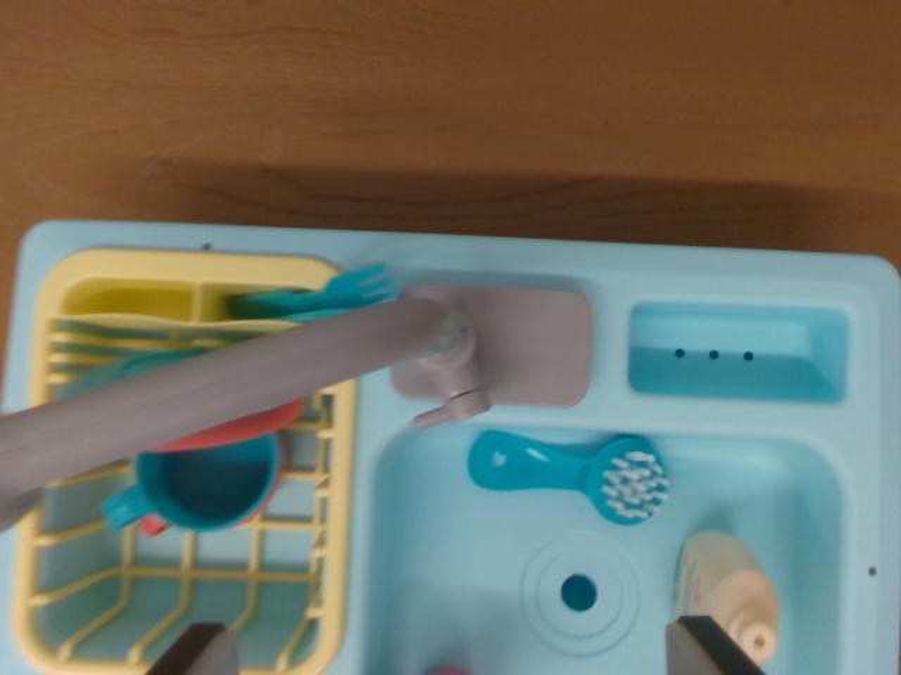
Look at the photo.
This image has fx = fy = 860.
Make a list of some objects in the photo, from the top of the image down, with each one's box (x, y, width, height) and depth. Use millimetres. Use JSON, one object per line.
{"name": "light blue toy sink", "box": [4, 221, 897, 454], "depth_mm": 408}
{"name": "yellow dish rack", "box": [13, 249, 343, 426], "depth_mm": 404}
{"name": "blue fork", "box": [228, 266, 166, 56], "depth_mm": 350}
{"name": "gray toy faucet", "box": [0, 300, 490, 229], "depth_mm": 190}
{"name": "blue scrub brush", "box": [469, 430, 200, 95], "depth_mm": 407}
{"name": "blue cup", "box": [103, 433, 181, 99], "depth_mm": 393}
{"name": "beige bottle", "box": [674, 532, 105, 133], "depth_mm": 358}

